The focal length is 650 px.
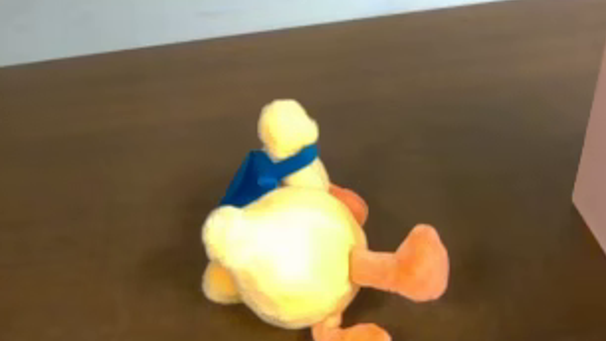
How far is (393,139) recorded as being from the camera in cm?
45.2

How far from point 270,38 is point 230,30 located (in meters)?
0.041

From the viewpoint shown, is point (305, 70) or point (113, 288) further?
point (305, 70)

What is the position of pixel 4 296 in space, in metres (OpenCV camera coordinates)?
(-0.169, 0.072, 0.344)

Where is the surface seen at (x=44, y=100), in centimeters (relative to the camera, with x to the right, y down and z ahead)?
(-22.8, -6.2, 54.1)

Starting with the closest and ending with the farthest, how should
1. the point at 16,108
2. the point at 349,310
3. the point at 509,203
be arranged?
the point at 349,310 < the point at 509,203 < the point at 16,108

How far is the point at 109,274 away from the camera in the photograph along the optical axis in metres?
0.355

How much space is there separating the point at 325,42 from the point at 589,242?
11.90 inches

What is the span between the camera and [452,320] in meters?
0.320

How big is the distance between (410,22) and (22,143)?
1.176 feet

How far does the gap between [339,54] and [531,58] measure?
149mm

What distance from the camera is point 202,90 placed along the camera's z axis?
20.92 inches

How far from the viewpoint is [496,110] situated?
18.66 inches

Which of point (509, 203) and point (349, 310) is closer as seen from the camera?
point (349, 310)

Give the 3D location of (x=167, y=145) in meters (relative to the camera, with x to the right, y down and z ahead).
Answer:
(-0.100, -0.018, 0.465)

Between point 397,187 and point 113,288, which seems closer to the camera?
point 113,288

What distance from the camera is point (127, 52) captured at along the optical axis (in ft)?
1.989

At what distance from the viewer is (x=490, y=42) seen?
1.835 ft

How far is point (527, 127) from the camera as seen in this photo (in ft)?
1.484

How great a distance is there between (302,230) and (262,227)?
0.058 feet

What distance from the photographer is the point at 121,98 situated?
20.98 inches

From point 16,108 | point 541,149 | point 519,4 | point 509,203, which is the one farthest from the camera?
point 519,4

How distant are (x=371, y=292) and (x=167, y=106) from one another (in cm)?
25.5
